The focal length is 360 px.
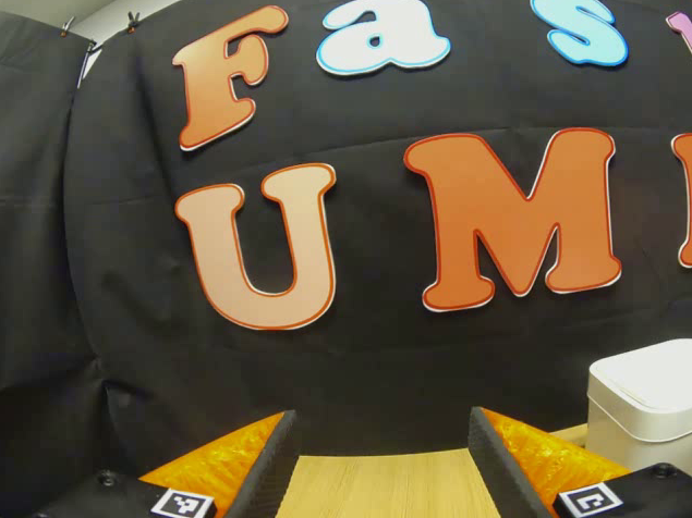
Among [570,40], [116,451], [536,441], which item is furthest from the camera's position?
[116,451]

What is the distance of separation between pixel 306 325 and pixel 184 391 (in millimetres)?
306

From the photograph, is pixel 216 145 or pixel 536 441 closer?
pixel 536 441

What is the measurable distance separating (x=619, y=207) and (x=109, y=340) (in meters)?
0.918

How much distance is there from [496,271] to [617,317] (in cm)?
23.4

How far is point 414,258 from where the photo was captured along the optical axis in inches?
19.20

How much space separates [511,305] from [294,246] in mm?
339

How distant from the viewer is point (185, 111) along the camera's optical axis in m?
0.572

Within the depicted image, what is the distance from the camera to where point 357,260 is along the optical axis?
1.663ft

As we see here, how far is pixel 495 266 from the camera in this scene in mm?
459

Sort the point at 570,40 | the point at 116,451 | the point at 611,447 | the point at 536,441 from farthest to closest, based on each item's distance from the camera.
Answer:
the point at 116,451, the point at 570,40, the point at 611,447, the point at 536,441

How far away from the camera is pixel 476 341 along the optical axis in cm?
48.0

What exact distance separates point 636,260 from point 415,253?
35.7cm

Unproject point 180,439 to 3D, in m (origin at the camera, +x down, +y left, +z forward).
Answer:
(0.409, 0.348, 0.564)

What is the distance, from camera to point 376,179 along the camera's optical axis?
492mm

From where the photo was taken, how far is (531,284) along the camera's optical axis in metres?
0.447

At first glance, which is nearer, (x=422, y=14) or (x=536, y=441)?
(x=536, y=441)

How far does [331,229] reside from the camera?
512 millimetres

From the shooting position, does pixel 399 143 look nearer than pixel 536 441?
No

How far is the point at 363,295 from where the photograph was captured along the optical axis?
509 millimetres

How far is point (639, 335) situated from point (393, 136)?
0.542 metres

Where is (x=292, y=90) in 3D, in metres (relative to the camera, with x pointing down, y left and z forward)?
(-0.320, 0.096, 0.521)

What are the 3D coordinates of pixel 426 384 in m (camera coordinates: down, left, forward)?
(0.224, -0.123, 0.503)
